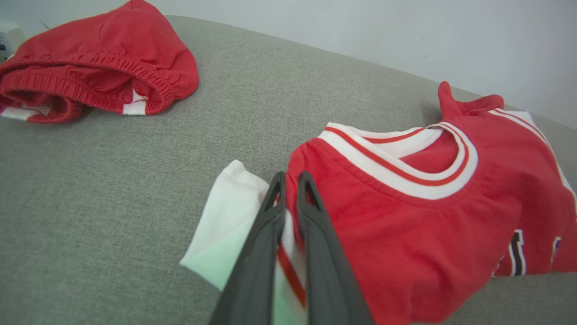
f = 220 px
What distance is the garment at (405, 225) from the camera at?
=> 4.8 inches
From where the camera is, is the surface at (312, 88) the more distant one compared to the surface at (289, 47)?
=> no
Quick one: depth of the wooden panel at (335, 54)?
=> not visible
